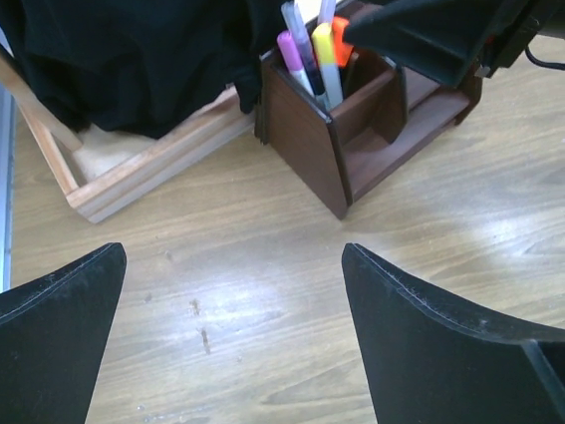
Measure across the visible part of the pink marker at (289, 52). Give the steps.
True size ~ 4.7 cm
Edges: (282, 32), (303, 86)
Size in pixels = sqrt((303 - 282)**2 + (86 - 32)**2) = 58 px
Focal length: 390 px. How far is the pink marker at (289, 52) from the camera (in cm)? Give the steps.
Distance = focal length * true size / size in pixels = 390 * 4.7 / 58 = 31.6 cm
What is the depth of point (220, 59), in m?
0.305
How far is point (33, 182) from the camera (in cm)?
45.3
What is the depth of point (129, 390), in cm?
36.2
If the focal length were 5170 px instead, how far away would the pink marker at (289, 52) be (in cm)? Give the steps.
Distance = focal length * true size / size in pixels = 5170 * 4.7 / 58 = 418.9 cm
